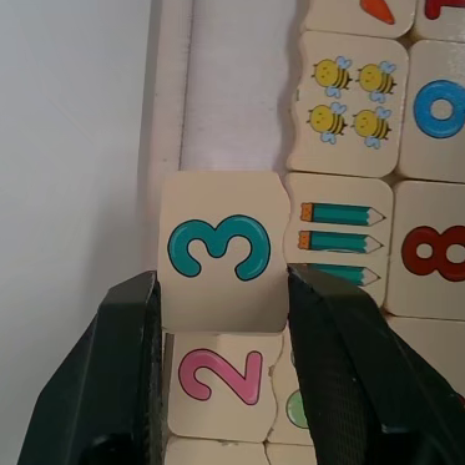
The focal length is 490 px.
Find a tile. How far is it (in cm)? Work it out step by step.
Location: (444, 221)
Edges: (437, 318), (448, 184)
Apparent size = √((448 − 437)² + (318 − 184)²) = 134 px
True size ≈ 3.5 cm
Distance = focal length × true size / apparent size = 490 × 3.5 / 134 = 12.8 cm
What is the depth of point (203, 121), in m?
0.127
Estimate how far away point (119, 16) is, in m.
0.126
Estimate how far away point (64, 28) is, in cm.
12.7
